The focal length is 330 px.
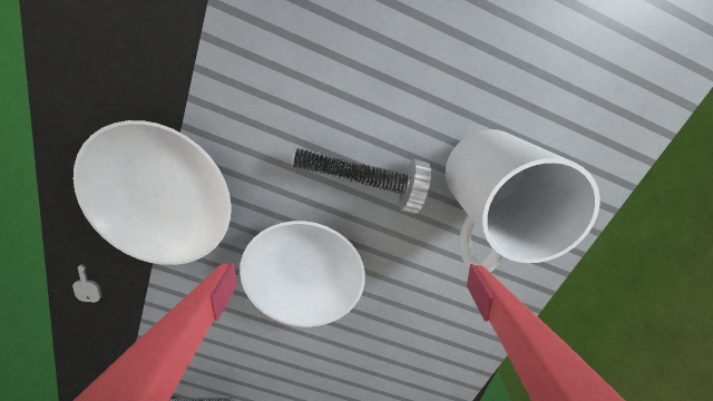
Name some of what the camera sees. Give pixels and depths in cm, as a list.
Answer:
- bowl (302, 273): 36.1 cm
- mug (525, 203): 29.8 cm
- bolt (373, 176): 29.1 cm
- key (86, 287): 37.3 cm

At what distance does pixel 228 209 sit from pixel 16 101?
41.13 inches

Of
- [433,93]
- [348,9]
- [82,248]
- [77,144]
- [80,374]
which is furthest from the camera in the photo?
[80,374]

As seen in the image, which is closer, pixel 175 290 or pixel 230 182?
pixel 230 182

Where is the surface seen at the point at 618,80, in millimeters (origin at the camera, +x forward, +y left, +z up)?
(290, -228, 104)

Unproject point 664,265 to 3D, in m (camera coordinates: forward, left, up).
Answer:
(0.517, -0.478, -0.101)

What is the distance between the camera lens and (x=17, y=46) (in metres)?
0.857

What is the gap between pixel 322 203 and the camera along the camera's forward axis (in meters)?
0.335

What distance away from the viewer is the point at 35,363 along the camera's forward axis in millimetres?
1265

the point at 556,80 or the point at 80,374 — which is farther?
the point at 80,374

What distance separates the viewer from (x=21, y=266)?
110.5cm

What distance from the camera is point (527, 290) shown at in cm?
37.2

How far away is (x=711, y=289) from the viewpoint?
450mm

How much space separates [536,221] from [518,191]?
0.169 ft

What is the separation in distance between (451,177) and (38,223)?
51.91 inches

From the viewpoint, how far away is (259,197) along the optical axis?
13.10 inches

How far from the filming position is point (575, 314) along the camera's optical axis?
0.661 m

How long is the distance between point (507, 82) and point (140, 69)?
12.62 inches
